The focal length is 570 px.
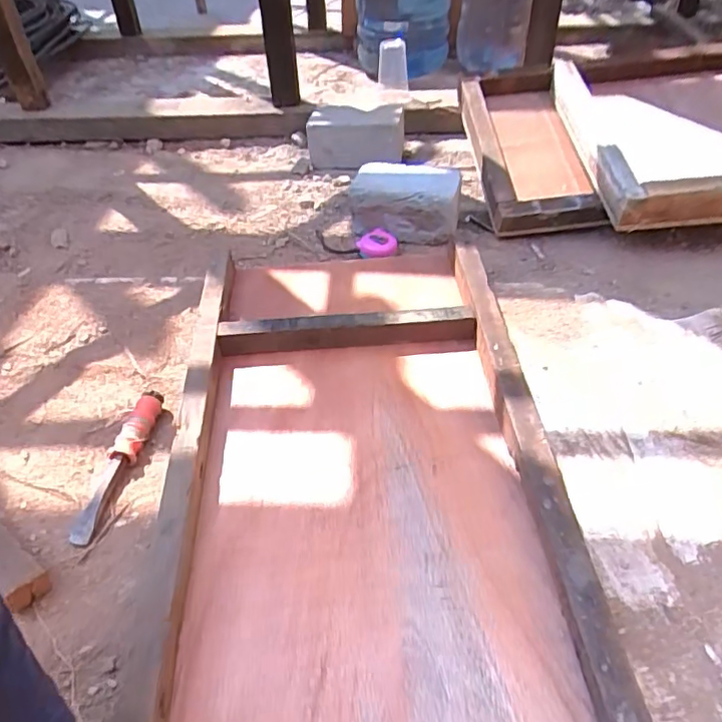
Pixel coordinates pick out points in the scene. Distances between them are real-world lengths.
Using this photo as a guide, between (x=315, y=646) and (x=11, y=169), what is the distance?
139.1 centimetres

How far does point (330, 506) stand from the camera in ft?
2.023

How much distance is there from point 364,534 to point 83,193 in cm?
107.0

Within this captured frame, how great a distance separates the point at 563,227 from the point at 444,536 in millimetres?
663

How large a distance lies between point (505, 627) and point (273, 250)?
0.756 m

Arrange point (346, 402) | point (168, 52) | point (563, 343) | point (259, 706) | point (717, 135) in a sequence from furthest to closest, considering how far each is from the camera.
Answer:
point (168, 52)
point (717, 135)
point (563, 343)
point (346, 402)
point (259, 706)

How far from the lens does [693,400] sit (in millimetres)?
723

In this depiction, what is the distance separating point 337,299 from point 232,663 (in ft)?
1.742

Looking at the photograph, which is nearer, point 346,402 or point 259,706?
point 259,706

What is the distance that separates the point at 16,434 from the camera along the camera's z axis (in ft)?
2.450

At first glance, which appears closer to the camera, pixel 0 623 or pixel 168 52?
pixel 0 623

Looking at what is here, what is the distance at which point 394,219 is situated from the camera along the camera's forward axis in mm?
1022

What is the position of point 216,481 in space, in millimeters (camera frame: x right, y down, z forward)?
(-159, 133, 629)

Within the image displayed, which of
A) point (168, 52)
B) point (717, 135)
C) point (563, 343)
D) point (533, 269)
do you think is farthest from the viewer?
point (168, 52)

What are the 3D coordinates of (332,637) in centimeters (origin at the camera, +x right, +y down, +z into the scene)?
(-2.6, 24.8, 51.5)

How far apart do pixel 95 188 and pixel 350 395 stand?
0.886 metres

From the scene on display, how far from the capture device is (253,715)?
477mm

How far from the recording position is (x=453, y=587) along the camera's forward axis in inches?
21.54

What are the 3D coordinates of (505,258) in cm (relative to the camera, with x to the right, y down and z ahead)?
(25.3, -17.9, 100.0)

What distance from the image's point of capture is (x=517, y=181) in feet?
3.605

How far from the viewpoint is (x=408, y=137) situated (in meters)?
1.376

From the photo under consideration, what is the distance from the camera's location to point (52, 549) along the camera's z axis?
2.032 feet

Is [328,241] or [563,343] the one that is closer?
[563,343]
